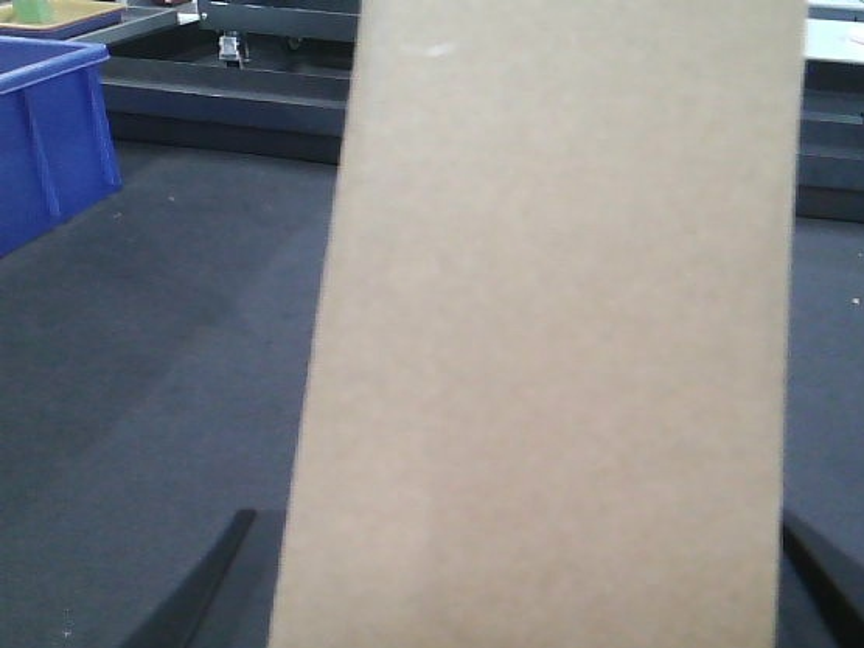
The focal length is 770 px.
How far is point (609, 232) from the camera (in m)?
0.079
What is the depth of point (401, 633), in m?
0.076
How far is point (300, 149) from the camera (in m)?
1.135
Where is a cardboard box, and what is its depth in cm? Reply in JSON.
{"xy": [546, 341], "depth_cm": 7.8}
